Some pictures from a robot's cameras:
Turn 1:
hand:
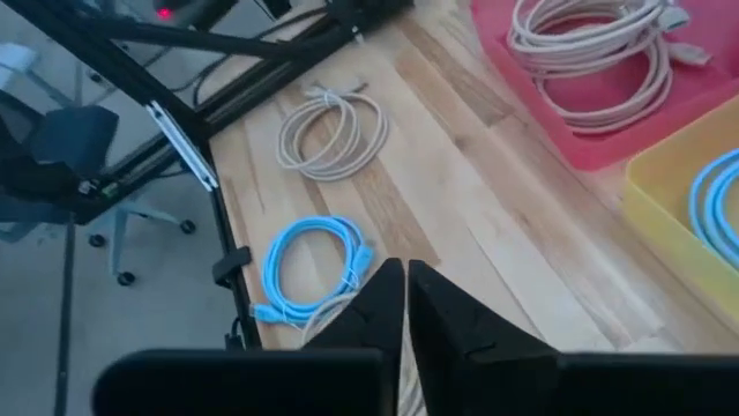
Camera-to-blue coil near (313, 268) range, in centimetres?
Roughly 46 cm.
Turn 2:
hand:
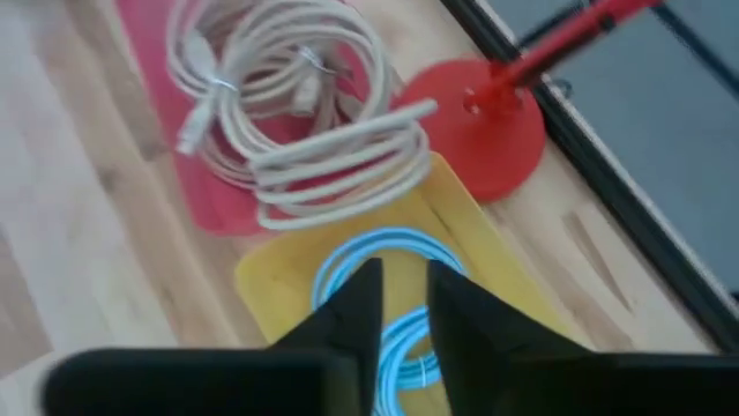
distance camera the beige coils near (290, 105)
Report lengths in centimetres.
Estimated at 33 cm.
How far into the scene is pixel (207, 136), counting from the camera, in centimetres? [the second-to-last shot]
Roughly 65 cm.
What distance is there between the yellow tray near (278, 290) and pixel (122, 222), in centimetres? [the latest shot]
I'd say 16 cm.
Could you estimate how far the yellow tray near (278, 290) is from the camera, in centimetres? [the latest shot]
The camera is 33 cm from the yellow tray near (278, 290).
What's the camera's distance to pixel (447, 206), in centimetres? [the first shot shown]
Its depth is about 43 cm.
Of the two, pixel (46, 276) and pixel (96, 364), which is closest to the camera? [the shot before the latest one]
Pixel (96, 364), by the look of it.
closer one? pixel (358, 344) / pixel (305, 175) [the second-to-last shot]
Pixel (358, 344) sits closer.
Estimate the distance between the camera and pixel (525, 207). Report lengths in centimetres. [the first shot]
I'd estimate 40 cm.
